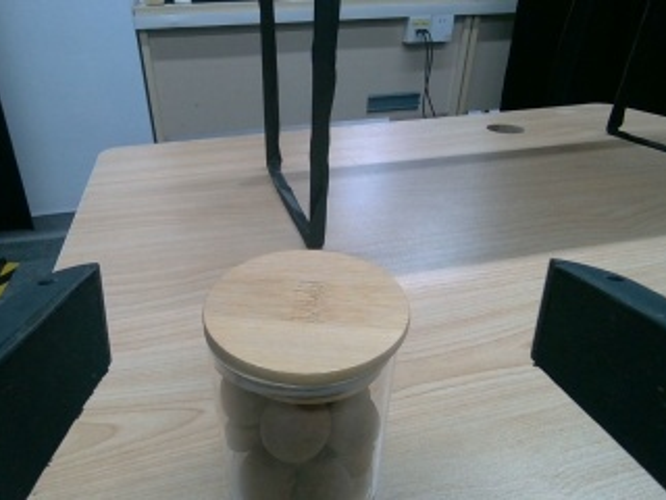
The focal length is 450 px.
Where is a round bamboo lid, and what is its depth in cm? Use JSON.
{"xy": [306, 309], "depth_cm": 15.3}
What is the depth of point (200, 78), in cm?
157.9
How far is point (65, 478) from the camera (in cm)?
20.3
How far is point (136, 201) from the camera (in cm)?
47.6
